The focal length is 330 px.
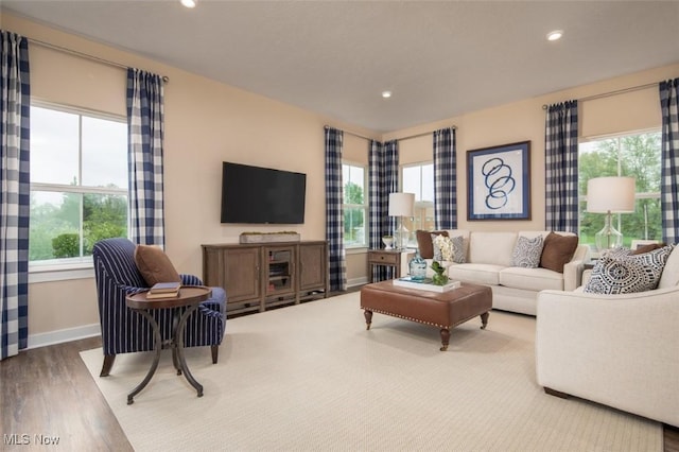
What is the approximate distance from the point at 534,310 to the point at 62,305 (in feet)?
15.5

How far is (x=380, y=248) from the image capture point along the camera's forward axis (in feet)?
20.2

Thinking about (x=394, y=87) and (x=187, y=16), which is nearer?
(x=187, y=16)

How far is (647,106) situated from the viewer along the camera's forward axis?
3.75 m

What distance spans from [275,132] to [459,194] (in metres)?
3.05

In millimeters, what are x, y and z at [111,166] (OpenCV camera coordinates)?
(-2345, -618, 3422)

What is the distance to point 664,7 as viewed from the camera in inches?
104

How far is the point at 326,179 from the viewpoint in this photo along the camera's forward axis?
5.39m

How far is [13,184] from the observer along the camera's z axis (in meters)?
2.72

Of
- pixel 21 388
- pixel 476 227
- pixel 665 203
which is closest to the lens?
pixel 21 388

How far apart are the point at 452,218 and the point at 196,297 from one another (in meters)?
4.31

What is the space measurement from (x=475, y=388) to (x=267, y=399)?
132 cm

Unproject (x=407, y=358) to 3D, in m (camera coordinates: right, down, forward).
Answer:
(0.54, 1.05, 2.64)

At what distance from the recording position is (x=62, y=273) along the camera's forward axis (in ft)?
9.99

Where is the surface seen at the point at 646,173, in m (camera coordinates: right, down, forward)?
(3.55, -0.61, 3.84)

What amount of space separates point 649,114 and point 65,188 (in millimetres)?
6172

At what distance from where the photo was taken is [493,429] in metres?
1.72

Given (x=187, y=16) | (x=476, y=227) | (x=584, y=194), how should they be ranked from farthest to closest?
(x=476, y=227) > (x=584, y=194) > (x=187, y=16)

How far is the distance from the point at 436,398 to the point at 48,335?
333 centimetres

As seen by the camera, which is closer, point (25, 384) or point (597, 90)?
point (25, 384)

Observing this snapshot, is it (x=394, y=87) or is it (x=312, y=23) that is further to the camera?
(x=394, y=87)

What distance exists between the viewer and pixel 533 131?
4.57 m

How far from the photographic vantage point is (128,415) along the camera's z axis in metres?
1.85
